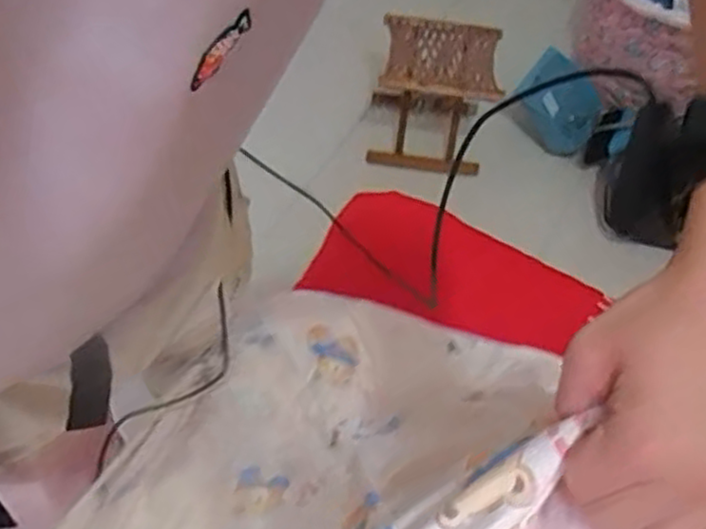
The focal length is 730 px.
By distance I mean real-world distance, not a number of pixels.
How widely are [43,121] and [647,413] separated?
252 millimetres

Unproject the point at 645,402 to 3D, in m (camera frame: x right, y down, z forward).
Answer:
(0.118, 0.056, 0.291)

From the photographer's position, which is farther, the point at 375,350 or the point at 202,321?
the point at 375,350

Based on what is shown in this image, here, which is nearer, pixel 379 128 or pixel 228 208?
pixel 228 208

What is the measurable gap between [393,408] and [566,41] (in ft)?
5.468

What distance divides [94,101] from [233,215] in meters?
0.524

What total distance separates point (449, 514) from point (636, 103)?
1754 millimetres

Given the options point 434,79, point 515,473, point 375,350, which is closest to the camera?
point 515,473

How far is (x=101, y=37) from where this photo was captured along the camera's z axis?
0.814ft

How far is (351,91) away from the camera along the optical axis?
2021mm

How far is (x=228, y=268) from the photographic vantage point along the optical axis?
80.9 cm

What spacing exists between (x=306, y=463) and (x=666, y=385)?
62.6cm

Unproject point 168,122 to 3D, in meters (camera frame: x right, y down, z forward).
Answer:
(-0.073, -0.057, 0.293)

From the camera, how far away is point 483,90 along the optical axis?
1703mm

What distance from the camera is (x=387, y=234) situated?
4.244ft

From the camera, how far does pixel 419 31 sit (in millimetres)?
1751

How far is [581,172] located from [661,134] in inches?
63.44

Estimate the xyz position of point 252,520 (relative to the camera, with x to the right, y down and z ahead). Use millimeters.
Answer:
(-102, 261, 769)

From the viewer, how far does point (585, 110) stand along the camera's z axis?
190.5cm

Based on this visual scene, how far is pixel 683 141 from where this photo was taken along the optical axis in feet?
1.101

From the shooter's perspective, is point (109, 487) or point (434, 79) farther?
point (434, 79)

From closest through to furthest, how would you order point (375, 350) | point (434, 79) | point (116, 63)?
point (116, 63), point (375, 350), point (434, 79)

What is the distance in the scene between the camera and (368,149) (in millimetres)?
1932
